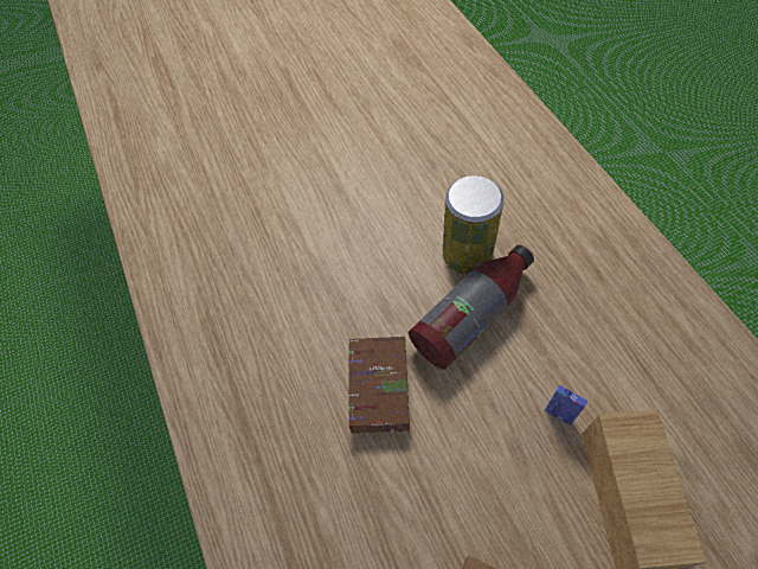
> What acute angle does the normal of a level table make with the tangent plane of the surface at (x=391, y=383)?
90°
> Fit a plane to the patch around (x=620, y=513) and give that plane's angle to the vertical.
1°
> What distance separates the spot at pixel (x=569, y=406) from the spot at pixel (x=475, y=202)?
0.241 m
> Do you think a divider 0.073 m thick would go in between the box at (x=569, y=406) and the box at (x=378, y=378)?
Yes
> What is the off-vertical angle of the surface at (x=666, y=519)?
90°
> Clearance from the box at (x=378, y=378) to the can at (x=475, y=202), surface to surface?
0.120 m
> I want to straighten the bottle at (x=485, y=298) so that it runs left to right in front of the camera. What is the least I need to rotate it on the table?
45°
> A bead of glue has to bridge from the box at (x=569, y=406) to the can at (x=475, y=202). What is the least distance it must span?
0.185 m
